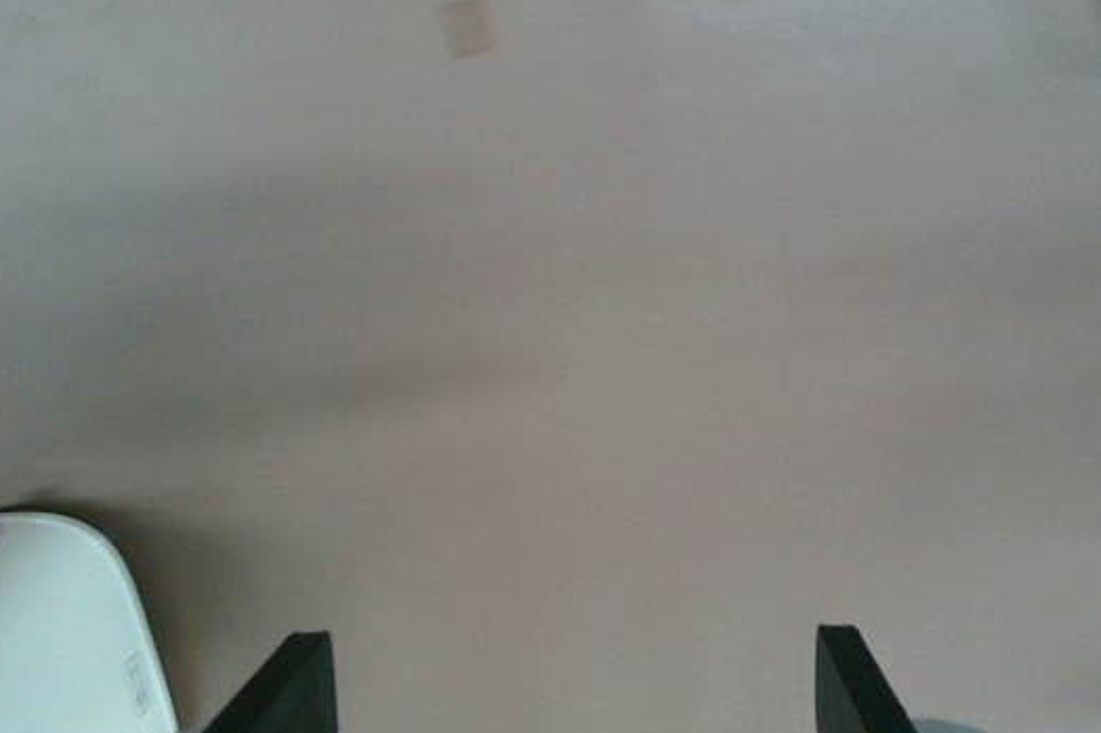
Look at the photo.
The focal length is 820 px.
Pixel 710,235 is 0 inches above the tabletop.
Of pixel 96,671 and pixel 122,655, pixel 122,655 is lower.
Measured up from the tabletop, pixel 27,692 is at 5 inches.
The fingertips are 14 inches off the tabletop.
